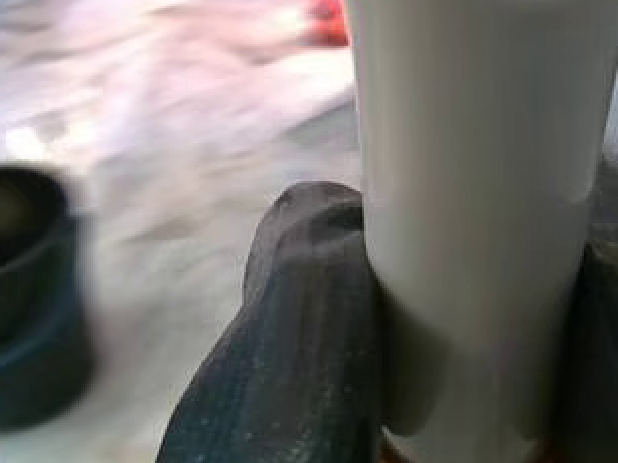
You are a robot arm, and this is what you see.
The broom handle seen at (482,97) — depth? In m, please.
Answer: Roughly 0.060 meters.
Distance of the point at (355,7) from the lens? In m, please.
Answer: Roughly 0.063 meters.
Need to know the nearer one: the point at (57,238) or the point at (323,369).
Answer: The point at (323,369).
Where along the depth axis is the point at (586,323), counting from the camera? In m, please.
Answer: Roughly 0.070 meters.
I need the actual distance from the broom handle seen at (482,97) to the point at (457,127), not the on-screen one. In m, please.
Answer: Roughly 0.003 meters.
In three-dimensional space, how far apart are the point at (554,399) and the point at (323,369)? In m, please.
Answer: Roughly 0.032 meters.
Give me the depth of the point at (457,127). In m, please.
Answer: Roughly 0.062 meters.
